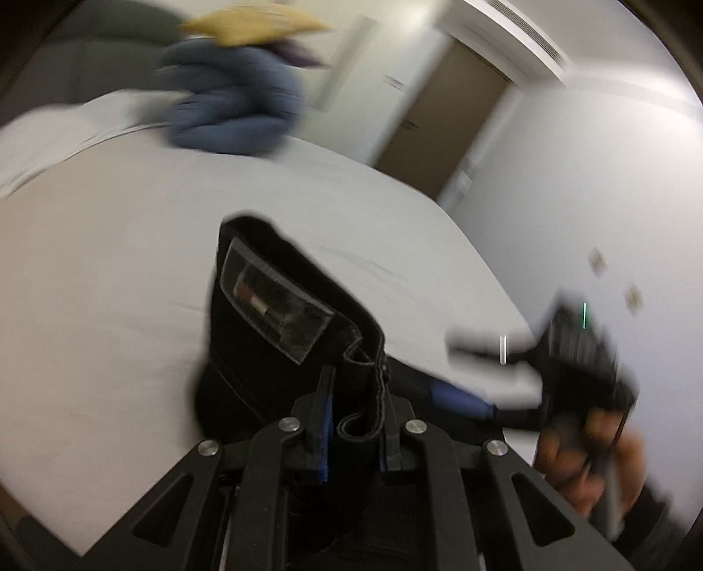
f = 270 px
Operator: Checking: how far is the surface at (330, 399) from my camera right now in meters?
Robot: 0.09 m
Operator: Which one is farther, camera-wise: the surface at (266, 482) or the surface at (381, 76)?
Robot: The surface at (381, 76)
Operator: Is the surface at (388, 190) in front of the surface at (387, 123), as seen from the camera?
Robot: Yes
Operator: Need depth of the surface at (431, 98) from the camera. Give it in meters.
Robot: 2.17 m
